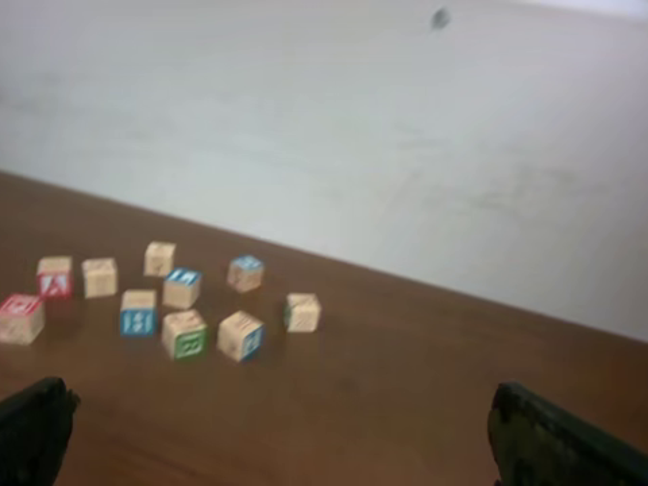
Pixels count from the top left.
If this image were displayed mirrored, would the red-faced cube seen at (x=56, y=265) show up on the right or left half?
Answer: right
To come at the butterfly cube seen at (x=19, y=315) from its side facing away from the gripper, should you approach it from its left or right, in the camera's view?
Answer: left
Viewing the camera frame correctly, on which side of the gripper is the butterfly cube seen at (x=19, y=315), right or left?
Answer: left
